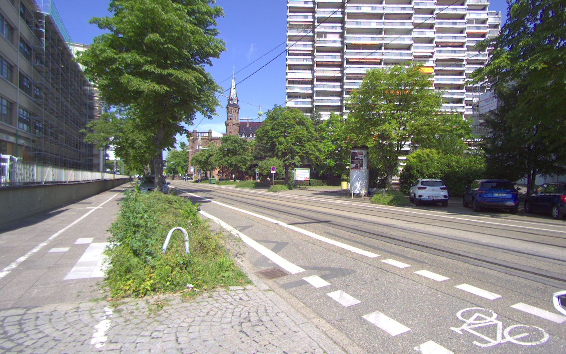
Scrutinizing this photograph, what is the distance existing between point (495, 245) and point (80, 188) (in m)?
20.1

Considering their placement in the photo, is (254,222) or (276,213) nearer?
(254,222)

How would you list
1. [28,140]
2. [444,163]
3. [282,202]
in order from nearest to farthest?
[282,202] < [444,163] < [28,140]

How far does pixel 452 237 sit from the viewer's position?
7.21 metres

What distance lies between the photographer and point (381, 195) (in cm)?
1950

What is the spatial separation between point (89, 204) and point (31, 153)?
32.8 metres

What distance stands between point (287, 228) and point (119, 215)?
5143 millimetres

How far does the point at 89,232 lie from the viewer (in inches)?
276

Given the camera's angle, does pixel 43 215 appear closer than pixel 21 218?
No

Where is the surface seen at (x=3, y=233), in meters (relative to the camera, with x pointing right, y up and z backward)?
(-6.15, -1.14, -6.33)

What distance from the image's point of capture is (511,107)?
17220mm

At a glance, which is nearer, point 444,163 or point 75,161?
point 444,163

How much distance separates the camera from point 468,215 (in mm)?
12347

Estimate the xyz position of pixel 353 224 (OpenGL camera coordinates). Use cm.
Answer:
(219, -137, -923)

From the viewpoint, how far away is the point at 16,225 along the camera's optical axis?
7.40 metres

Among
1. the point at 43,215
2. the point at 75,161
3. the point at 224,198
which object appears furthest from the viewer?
the point at 75,161

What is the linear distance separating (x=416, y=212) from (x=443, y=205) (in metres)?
5.35

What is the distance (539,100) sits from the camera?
13.6 m

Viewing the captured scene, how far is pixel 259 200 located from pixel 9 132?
99.4ft

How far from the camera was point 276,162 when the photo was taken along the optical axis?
54.1 meters

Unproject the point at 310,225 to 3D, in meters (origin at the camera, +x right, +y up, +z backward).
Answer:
(0.78, -1.36, -8.84)

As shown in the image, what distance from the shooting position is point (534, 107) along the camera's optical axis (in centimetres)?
1350

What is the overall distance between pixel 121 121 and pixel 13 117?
1854 centimetres
